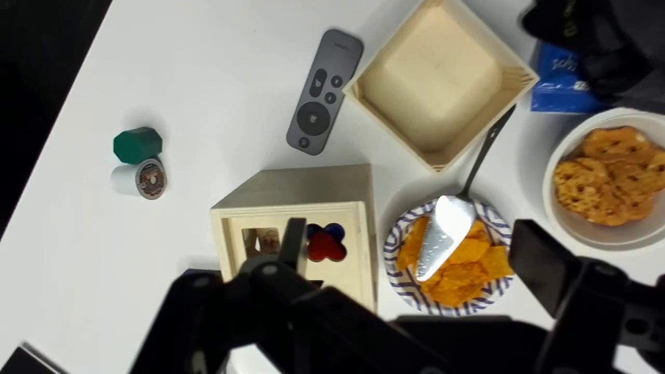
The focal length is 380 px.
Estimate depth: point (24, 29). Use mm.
1325 mm
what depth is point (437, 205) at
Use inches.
16.8 in
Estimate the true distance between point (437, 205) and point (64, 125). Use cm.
48.1 cm
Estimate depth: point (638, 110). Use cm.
35.2 cm
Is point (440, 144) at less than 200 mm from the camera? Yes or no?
No
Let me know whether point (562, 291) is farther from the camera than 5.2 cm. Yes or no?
Yes
